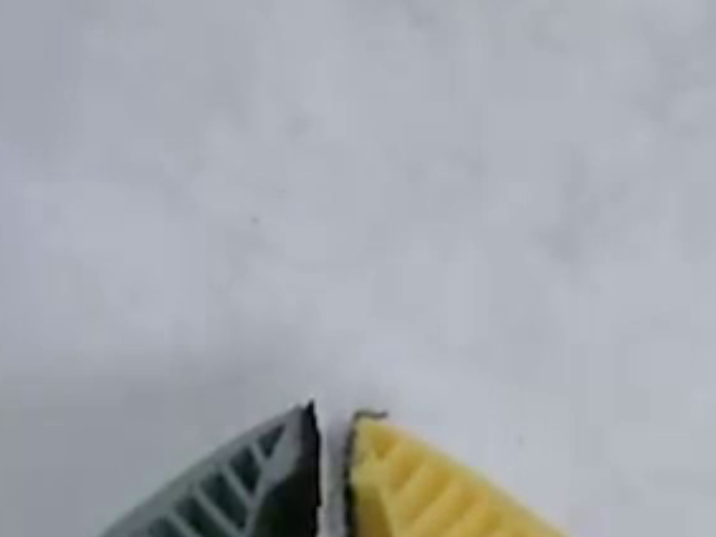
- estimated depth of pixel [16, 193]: 143 millimeters
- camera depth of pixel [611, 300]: 133 millimeters
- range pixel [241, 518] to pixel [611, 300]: 50 millimeters
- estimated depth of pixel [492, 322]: 135 millimeters
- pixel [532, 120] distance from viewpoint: 134 millimeters
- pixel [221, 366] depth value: 140 millimeters
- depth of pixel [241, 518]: 111 millimeters
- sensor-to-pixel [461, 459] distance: 136 millimeters
